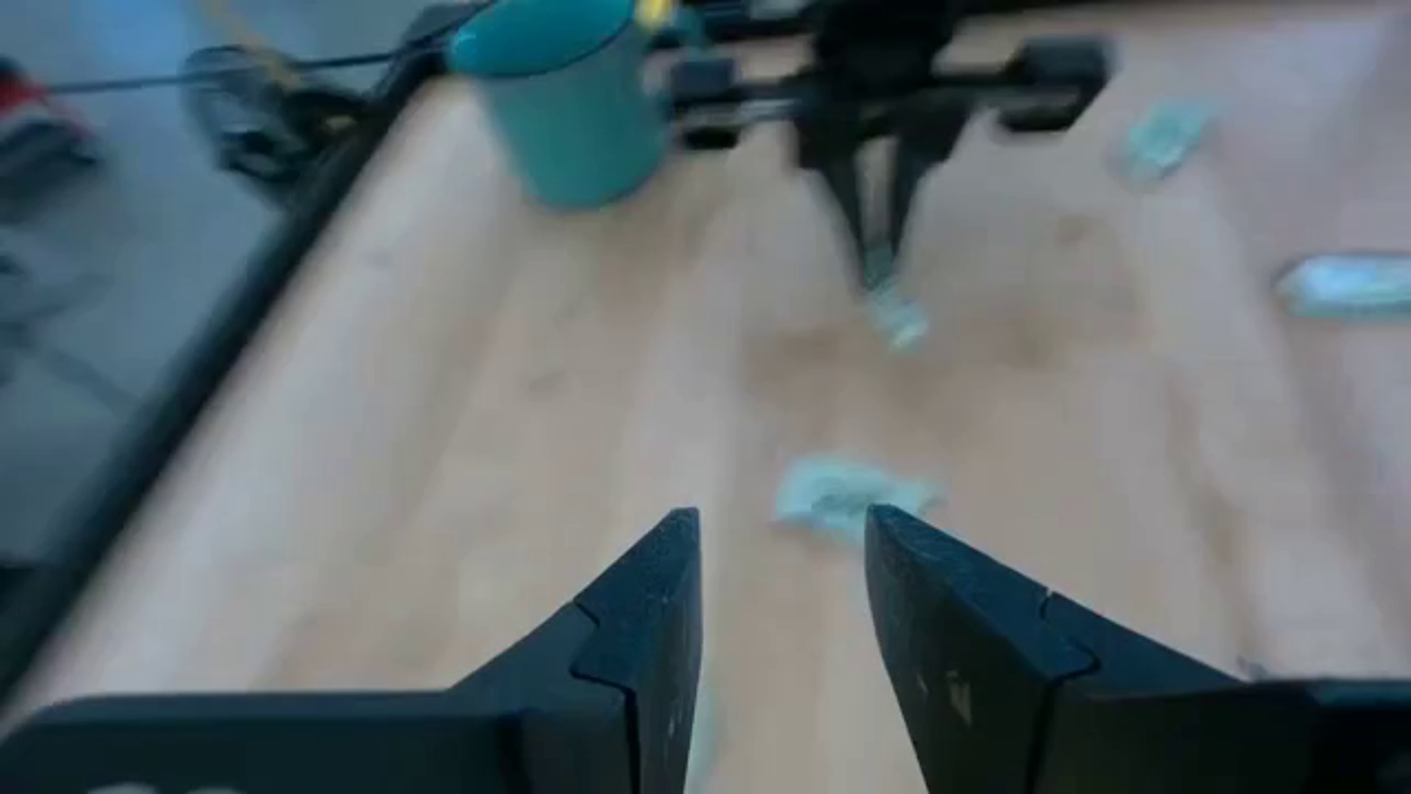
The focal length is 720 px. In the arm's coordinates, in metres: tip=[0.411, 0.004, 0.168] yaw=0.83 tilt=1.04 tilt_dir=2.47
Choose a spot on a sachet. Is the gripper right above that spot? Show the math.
Sachet: pixel (838, 495)
Going straight down, the gripper lands at: (808, 780)
Error right in the image ≈ 0.022 m
Error up in the image ≈ 0.107 m
Image right, in the arm's axes = (cos(yaw), sin(yaw)) = (cos(0.83), sin(0.83)) = (0.675, 0.738)
Image up, in the arm's axes = (-sin(yaw), cos(yaw)) = (-0.738, 0.675)
Move = error right × image right + error up × image up = 0.022 × (0.675, 0.738) + 0.107 × (-0.738, 0.675) = (-0.064, 0.088) m
New position = tip + move = (0.411, 0.004) + (-0.064, 0.088) = (0.347, 0.092) m
Length of the move = √((-0.064)² + 0.088²) = 0.109 m
Lined up (within 0.02 m)? 0.109 ≥ 0.02, so no
